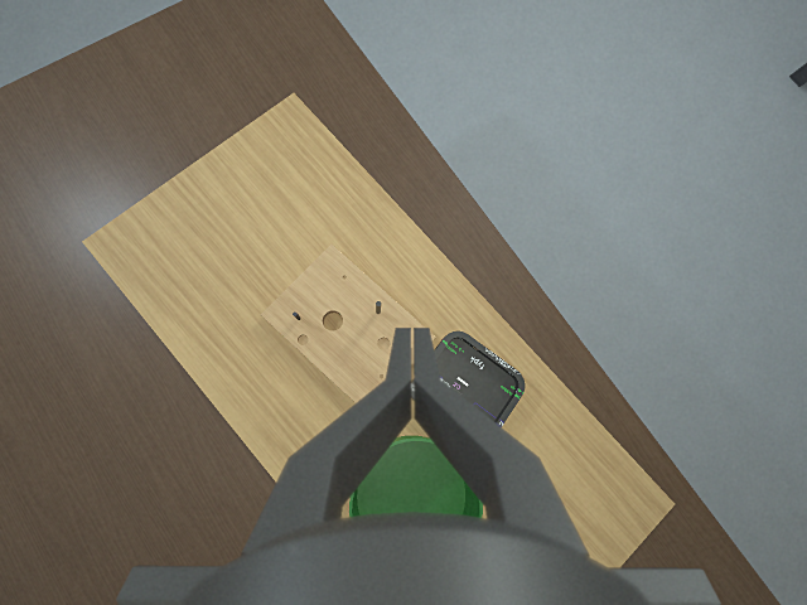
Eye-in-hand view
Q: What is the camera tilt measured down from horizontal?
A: 78°.
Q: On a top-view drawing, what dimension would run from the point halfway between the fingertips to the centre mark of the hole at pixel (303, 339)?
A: 4.0 inches.
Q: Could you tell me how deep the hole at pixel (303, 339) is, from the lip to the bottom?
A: 0.2 inches.
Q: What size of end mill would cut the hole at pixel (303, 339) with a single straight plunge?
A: 0.5 inches.
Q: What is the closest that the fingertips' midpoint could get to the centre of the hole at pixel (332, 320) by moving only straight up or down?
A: 3.5 inches.
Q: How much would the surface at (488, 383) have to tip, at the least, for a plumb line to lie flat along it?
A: 90°.
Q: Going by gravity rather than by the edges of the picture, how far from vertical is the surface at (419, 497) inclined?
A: 90°.
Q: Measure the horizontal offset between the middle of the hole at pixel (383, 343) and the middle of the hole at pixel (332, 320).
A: 2.5 inches.
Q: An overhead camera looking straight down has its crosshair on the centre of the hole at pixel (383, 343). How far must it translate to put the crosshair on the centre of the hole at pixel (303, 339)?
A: 3.5 inches.
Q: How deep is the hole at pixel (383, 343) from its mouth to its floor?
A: 0.2 inches.
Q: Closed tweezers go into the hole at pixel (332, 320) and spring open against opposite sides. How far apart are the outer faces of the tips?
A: 0.9 inches.
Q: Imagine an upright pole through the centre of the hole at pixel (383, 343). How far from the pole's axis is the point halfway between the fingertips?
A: 1.6 inches.
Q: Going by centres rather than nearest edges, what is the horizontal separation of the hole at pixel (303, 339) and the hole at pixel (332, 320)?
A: 1.5 inches.
